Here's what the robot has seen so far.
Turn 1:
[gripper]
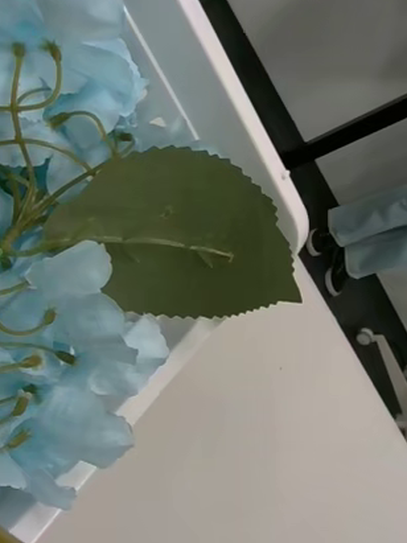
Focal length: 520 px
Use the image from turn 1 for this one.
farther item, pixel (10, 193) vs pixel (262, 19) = Pixel (262, 19)
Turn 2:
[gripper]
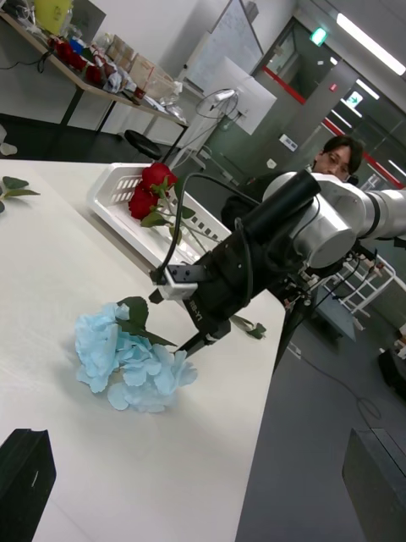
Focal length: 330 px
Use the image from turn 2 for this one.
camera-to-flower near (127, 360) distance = 417 millimetres
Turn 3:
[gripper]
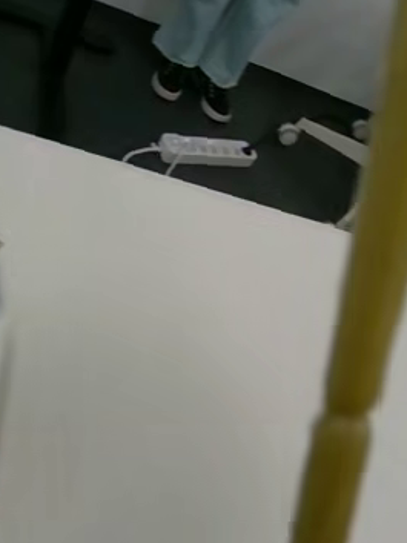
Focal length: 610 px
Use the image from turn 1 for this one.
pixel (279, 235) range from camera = 221 millimetres
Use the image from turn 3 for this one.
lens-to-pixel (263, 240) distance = 500 millimetres
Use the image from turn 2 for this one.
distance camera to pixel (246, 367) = 697 millimetres
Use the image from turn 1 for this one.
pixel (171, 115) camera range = 256 millimetres
